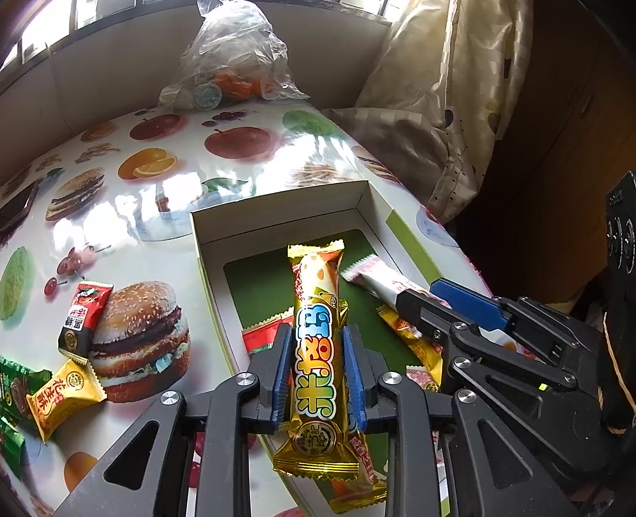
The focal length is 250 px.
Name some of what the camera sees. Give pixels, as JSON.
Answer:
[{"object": "clear plastic bag", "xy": [231, 56]}]

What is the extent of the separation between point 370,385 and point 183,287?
143 mm

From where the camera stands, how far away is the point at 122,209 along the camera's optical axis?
0.609 ft

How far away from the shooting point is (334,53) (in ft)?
1.459

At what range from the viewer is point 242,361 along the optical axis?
139mm

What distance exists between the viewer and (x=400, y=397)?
2.62 inches

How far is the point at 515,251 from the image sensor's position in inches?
24.15

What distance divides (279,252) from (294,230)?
2.5cm

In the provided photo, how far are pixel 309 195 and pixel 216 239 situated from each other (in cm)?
7.9

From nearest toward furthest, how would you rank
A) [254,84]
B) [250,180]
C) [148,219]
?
[148,219] < [250,180] < [254,84]

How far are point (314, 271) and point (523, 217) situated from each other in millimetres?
769

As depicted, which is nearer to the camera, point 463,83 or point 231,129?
point 231,129

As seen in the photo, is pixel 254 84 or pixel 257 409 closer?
pixel 257 409

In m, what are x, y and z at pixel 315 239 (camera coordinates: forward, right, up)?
(0.204, -0.002, 0.016)

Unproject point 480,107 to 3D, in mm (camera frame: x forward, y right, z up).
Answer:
(397, 366, 344)

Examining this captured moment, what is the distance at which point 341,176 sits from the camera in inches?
10.38

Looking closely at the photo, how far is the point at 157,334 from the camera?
5.35 inches

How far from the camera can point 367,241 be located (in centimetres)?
21.2
